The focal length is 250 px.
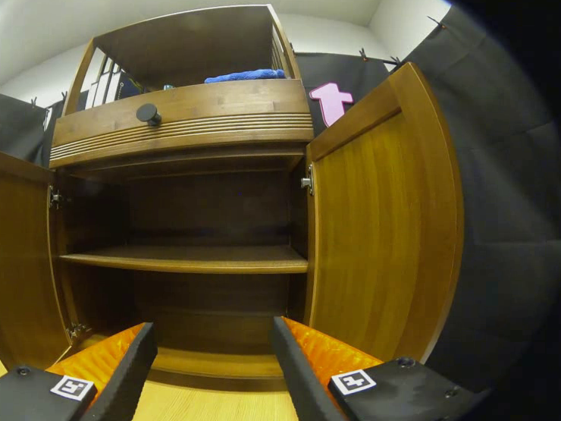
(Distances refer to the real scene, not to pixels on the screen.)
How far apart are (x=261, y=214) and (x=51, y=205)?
0.58m

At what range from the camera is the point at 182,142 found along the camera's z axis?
1.228ft

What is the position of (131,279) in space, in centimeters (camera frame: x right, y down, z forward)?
(-49.0, 27.0, 67.5)

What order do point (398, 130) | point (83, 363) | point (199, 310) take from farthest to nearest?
point (199, 310)
point (398, 130)
point (83, 363)

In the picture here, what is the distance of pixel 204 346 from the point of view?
51.4 cm

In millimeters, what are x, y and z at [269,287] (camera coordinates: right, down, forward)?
(-26, 275, 744)

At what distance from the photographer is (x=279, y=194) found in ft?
2.47

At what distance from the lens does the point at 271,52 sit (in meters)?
0.71

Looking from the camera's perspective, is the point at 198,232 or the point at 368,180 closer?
the point at 368,180

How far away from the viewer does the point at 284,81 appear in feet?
1.34

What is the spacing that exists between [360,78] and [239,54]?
68.2 centimetres

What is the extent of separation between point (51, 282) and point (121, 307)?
32.6cm

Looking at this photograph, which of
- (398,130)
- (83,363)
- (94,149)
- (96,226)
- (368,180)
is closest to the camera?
(83,363)

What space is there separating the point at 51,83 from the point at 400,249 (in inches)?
75.54

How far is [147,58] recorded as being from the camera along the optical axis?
626 millimetres

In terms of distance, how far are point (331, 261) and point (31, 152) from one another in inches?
58.47

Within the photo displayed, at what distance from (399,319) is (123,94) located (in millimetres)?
755

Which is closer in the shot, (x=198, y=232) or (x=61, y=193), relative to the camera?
(x=61, y=193)

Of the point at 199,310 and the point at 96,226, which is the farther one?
the point at 199,310

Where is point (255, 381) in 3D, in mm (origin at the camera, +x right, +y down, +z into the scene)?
(-20, 412, 400)

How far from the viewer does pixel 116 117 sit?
0.36m

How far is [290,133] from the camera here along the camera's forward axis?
0.39m

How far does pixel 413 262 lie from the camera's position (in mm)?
155
